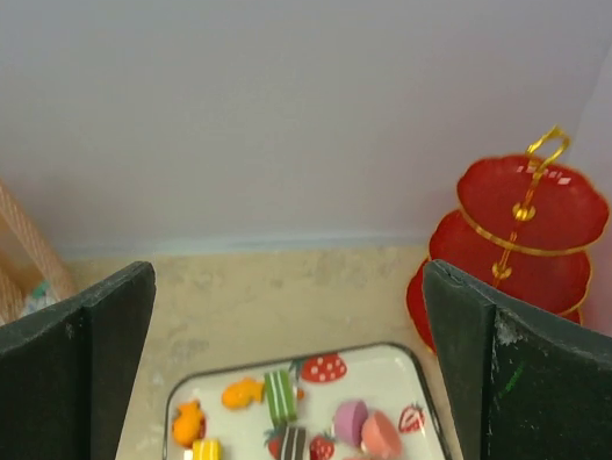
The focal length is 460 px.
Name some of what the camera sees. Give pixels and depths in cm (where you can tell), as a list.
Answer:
- red three-tier stand (515,250)
- cakes (281,395): 60.7 cm

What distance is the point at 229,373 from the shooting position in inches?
25.91

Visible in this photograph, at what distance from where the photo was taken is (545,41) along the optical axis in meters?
0.570

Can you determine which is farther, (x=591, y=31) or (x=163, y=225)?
(x=163, y=225)

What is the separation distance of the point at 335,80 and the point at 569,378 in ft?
1.916

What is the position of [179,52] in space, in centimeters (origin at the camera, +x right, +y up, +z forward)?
(-16.6, 23.2, 58.5)

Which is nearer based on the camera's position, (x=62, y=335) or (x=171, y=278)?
(x=62, y=335)

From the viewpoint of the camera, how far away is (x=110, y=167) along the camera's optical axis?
2.376 feet

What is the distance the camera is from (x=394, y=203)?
772 millimetres

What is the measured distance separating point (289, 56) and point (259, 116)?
102 millimetres

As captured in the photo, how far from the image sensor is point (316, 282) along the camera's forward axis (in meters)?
0.764

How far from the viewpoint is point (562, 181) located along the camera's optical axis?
525mm

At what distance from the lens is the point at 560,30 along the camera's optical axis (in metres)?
0.560

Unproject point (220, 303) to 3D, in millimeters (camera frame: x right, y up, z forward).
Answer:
(-142, -121, 751)

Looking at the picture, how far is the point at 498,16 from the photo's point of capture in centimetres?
54.9

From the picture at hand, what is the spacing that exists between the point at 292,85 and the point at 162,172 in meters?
0.262

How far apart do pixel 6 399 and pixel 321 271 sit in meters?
0.712

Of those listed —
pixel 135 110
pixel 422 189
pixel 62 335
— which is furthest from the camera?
pixel 422 189
